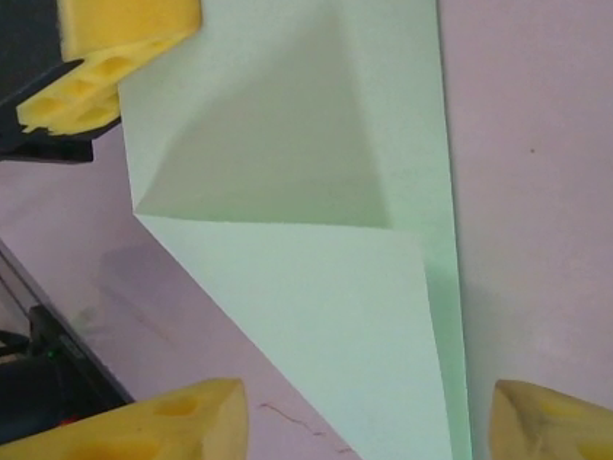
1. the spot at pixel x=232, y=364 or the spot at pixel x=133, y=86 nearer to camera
The spot at pixel x=133, y=86.
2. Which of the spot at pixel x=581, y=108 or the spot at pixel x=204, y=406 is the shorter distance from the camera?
The spot at pixel x=204, y=406.
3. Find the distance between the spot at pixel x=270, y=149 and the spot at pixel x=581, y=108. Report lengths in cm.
About 9.2 centimetres.
